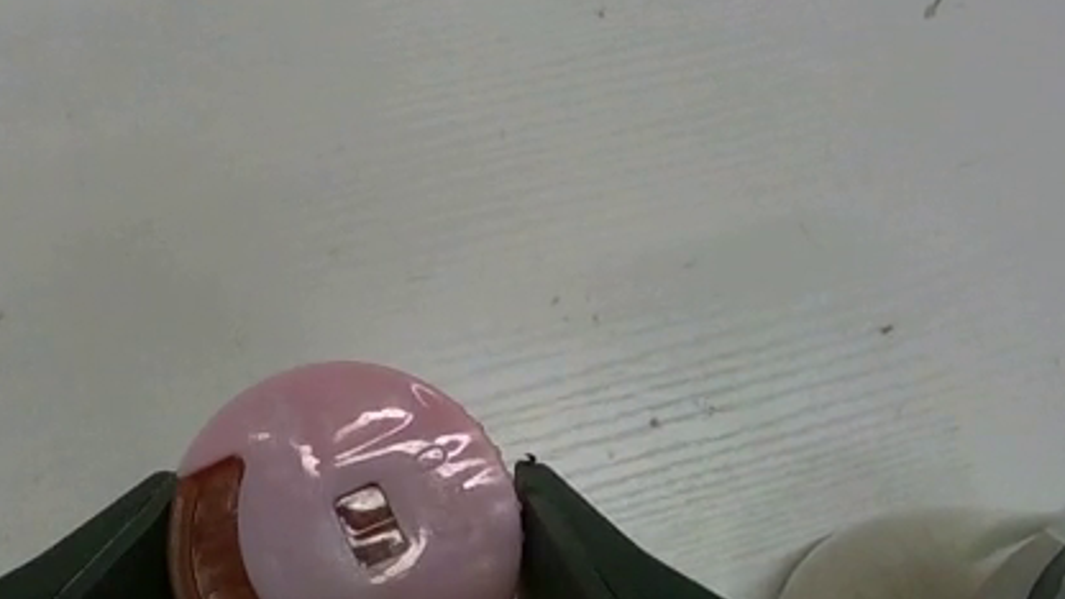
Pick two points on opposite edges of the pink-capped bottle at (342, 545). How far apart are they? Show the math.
True span ≈ 4.6 cm
Edge pixels: (170, 545), (520, 545)
Span in pixels = 520 - 170 = 350 px
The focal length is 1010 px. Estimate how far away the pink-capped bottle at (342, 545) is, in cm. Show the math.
Distance from the camera = focal length * true span / span in pixels = 1010 * 4.6 / 350 = 13.3 cm
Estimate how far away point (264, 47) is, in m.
0.269
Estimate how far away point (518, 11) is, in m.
0.269
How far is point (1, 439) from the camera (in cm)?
24.6
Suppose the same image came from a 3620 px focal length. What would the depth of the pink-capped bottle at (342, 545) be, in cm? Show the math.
Distance from the camera = focal length * true span / span in pixels = 3620 * 4.6 / 350 = 47.6 cm
